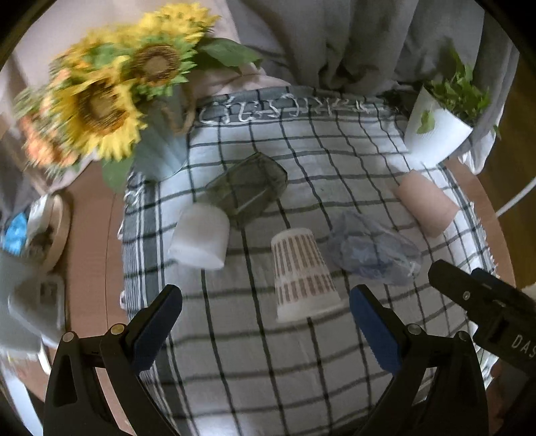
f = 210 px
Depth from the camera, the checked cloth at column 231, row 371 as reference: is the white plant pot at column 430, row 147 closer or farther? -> farther
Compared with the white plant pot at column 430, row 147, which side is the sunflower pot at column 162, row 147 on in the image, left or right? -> left
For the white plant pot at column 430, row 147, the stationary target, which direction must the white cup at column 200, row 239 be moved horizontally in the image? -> right
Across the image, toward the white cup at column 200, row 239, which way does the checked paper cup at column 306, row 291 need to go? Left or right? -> left
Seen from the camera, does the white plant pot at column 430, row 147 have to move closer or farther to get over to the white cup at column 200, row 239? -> closer
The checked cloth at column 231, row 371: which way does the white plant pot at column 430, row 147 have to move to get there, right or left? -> left
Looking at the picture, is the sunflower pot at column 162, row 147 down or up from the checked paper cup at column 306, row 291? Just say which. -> up
